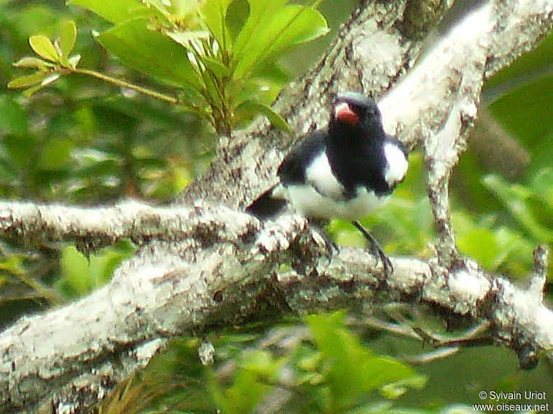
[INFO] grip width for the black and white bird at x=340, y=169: 7.2cm
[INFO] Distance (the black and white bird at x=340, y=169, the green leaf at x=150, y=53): 11.2cm
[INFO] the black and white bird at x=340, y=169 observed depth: 64.4cm
